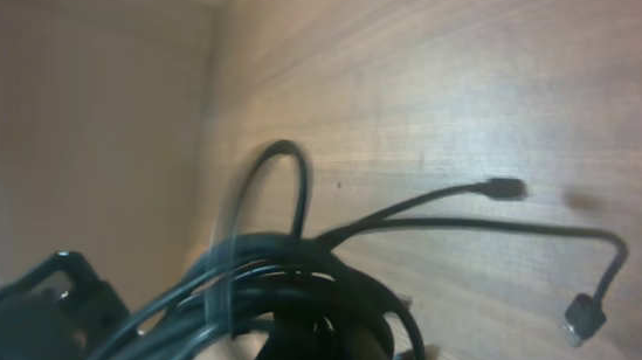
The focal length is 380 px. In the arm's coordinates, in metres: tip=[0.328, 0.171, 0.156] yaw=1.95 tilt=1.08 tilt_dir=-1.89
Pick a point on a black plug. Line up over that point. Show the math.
Black plug: pixel (584, 316)
Going straight down, the gripper lands at: (604, 287)
Offset right in the image ≈ -0.010 m
Offset up in the image ≈ -0.015 m
Image right, in the arm's axes = (cos(yaw), sin(yaw)) = (cos(1.95), sin(1.95)) = (-0.370, 0.929)
Image up, in the arm's axes = (-sin(yaw), cos(yaw)) = (-0.929, -0.370)
Move = offset right × image right + offset up × image up = -0.010 × (-0.370, 0.929) + (-0.015) × (-0.929, -0.370) = (0.018, -0.004) m
New position = tip + move = (0.328, 0.171) + (0.018, -0.004) = (0.346, 0.167) m
Length of the move = √(0.018² + (-0.004)²) = 0.018 m
Lined up already (within 0.02 m)? 0.018 < 0.02, so yes
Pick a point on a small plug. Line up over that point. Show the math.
Small plug: pixel (501, 188)
Going straight down, the gripper lands at: (604, 287)
Offset right in the image ≈ -0.052 m
Offset up in the image ≈ 0.057 m
Image right, in the arm's axes = (cos(yaw), sin(yaw)) = (cos(1.95), sin(1.95)) = (-0.370, 0.929)
Image up, in the arm's axes = (-sin(yaw), cos(yaw)) = (-0.929, -0.370)
Move = offset right × image right + offset up × image up = -0.052 × (-0.370, 0.929) + 0.057 × (-0.929, -0.370) = (-0.034, -0.069) m
New position = tip + move = (0.328, 0.171) + (-0.034, -0.069) = (0.294, 0.102) m
Length of the move = √((-0.034)² + (-0.069)²) = 0.077 m
Lined up already (within 0.02 m)? 0.077 ≥ 0.02, so no
